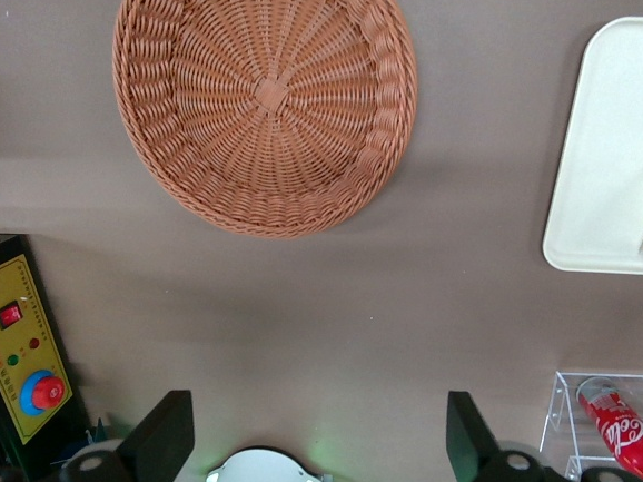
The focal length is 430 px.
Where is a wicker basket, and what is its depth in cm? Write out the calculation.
Pixel: (265, 126)
Edge pixels: (119, 111), (415, 111)
Apparent size = 415 − 119 = 296 px
Physical size ≈ 29.2 cm
Depth = focal length × physical size / apparent size = 430 × 29.2 / 296 = 42.4 cm
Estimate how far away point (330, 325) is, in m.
0.578
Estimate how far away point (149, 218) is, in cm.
53.3
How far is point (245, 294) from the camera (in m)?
0.568
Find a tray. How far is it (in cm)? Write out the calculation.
Pixel: (615, 153)
Edge pixels: (625, 18), (625, 273)
Apparent size = 273 − 18 = 255 px
Physical size ≈ 27.5 cm
Depth = focal length × physical size / apparent size = 430 × 27.5 / 255 = 46.4 cm
